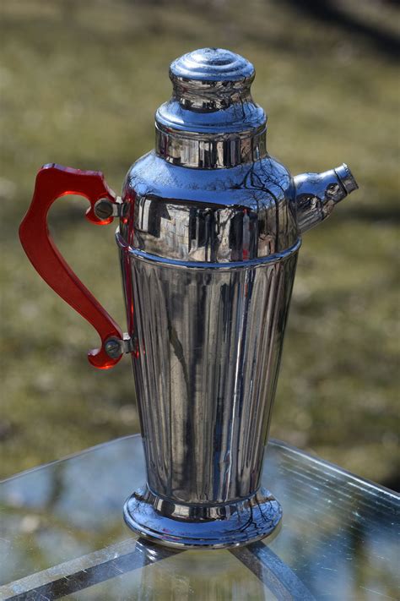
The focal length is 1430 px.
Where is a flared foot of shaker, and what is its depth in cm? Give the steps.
Location: (202, 521)
Endpoints: (124, 517), (279, 522)
Size in the image = sqrt((279 - 124)^2 + (522 - 517)^2) = 155 px
Actual size: about 10.0 cm
Distance = focal length * actual size / size in the image = 1430 * 10.0 / 155 = 92.3 cm
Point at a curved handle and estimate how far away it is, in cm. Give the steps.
Location: (53, 259)
Endpoints: (48, 166), (100, 368)
Size in the image = sqrt((100 - 48)^2 + (368 - 166)^2) = 209 px
Actual size: about 12.7 cm
Distance = focal length * actual size / size in the image = 1430 * 12.7 / 209 = 86.9 cm
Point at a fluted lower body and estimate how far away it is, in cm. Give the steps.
Location: (205, 373)
Endpoints: (192, 515), (210, 266)
Size in the image = sqrt((210 - 192)^2 + (515 - 266)^2) = 250 px
Actual size: about 15.2 cm
Distance = focal length * actual size / size in the image = 1430 * 15.2 / 250 = 86.9 cm
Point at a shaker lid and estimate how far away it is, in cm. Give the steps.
Location: (210, 111)
Endpoints: (203, 167), (218, 48)
Size in the image = sqrt((218 - 203)^2 + (167 - 48)^2) = 120 px
Actual size: about 6.9 cm
Distance = focal length * actual size / size in the image = 1430 * 6.9 / 120 = 82.2 cm
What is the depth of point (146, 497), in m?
0.94
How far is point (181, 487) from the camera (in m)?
0.91
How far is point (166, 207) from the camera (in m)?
0.83
